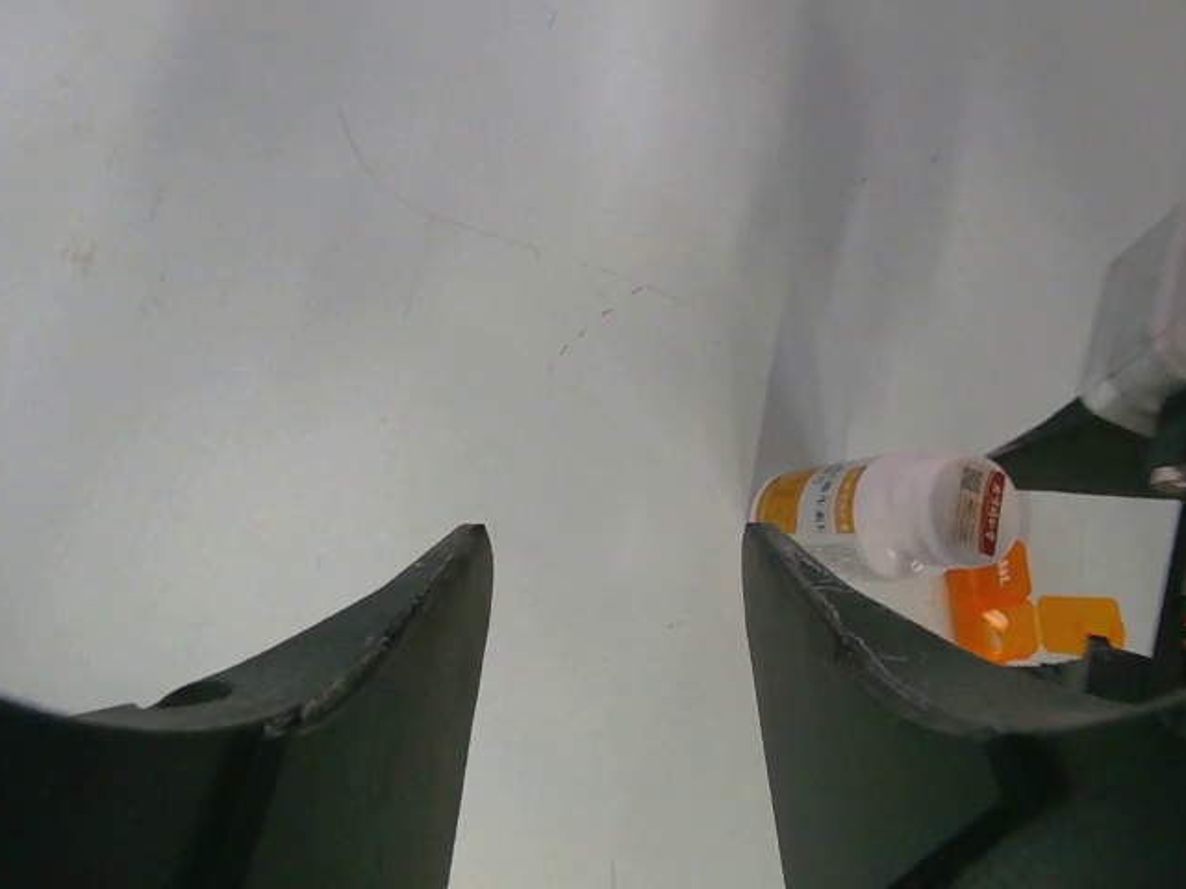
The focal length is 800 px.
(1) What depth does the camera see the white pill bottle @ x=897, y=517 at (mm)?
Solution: Looking through the camera, the white pill bottle @ x=897, y=517 is about 280 millimeters away.
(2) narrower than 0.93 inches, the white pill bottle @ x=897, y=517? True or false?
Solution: False
